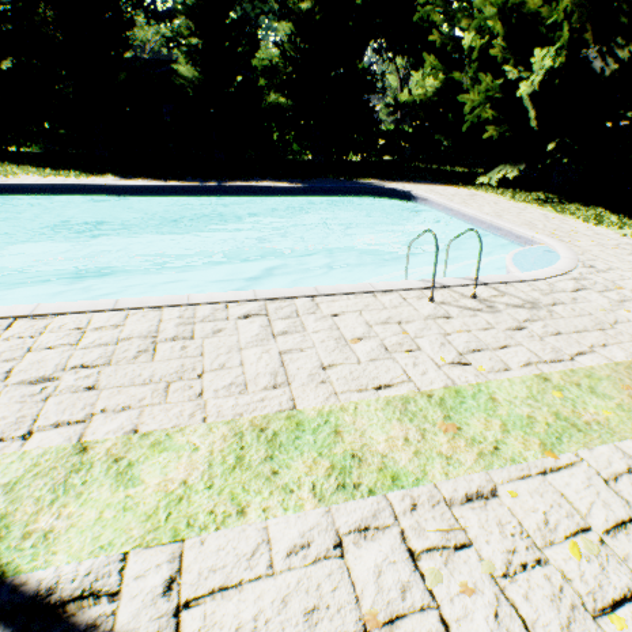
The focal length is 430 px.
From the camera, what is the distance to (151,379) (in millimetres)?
4152

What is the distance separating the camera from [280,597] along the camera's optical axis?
7.85ft

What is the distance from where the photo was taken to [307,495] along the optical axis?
9.75ft

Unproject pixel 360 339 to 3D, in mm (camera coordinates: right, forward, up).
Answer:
(517, 4891, -240)

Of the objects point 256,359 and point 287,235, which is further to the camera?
point 287,235

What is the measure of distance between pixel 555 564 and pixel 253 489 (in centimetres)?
184

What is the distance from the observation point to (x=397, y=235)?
15.8m

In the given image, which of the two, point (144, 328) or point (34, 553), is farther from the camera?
point (144, 328)

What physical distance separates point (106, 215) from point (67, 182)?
1405 mm

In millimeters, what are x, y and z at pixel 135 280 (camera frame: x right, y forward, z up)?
(-5225, 13202, 1104)

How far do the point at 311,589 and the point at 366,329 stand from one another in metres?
3.02

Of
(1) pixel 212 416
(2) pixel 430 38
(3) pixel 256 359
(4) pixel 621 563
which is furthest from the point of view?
(2) pixel 430 38

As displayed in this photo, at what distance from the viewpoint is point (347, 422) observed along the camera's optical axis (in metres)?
3.63

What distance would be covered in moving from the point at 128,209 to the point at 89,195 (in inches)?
45.7

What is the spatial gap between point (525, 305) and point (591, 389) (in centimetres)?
201

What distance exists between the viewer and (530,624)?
223 cm

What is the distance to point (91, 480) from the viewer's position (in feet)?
10.2

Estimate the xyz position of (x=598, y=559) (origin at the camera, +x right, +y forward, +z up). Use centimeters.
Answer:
(163, 252, -138)

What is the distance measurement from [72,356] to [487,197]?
1374 cm

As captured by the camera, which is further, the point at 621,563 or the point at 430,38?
the point at 430,38

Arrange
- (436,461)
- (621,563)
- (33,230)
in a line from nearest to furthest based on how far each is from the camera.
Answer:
(621,563) < (436,461) < (33,230)

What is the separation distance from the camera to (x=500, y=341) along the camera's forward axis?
4866 millimetres

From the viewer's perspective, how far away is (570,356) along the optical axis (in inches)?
180
